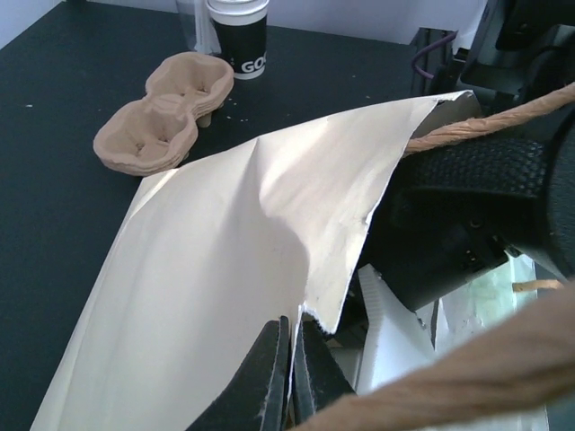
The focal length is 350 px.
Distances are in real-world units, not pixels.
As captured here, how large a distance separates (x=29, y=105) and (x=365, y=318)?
2.009 ft

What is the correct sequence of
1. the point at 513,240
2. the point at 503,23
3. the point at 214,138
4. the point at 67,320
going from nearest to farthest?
the point at 513,240
the point at 503,23
the point at 67,320
the point at 214,138

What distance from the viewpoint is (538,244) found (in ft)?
0.287

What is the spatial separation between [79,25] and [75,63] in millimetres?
127

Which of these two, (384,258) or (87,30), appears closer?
(384,258)

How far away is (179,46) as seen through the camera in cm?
61.6

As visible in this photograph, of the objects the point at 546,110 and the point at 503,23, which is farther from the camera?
the point at 503,23

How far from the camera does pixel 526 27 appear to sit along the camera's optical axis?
137 millimetres

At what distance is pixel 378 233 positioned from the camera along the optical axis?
15.7 cm

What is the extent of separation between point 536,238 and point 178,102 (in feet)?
1.423

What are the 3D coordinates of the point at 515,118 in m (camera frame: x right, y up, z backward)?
(0.063, 0.028, -0.097)

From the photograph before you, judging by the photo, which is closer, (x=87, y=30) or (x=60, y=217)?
(x=60, y=217)

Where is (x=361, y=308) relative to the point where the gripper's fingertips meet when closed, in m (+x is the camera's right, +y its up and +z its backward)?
(0.031, -0.007, -0.060)

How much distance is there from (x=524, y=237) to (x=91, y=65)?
684 mm

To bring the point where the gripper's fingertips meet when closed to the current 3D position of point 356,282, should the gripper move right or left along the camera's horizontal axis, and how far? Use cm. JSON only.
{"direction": "right", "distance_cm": 2.8}

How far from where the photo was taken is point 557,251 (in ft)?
0.254

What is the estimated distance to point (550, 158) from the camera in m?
0.080

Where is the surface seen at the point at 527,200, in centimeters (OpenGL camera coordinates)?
(5.9, 0.4, -8.7)

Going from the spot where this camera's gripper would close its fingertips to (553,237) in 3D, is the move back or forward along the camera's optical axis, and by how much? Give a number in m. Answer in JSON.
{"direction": "back", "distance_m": 0.018}

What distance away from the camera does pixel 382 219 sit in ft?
0.513

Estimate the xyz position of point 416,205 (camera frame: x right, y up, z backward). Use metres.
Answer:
(0.053, 0.005, -0.146)

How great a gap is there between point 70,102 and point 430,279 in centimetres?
58.7

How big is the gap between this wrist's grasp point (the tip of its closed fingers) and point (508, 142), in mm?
82

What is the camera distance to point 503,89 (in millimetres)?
152

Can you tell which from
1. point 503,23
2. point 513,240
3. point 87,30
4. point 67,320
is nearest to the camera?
point 513,240

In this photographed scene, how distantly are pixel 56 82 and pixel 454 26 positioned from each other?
2.255ft

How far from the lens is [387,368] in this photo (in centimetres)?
12.4
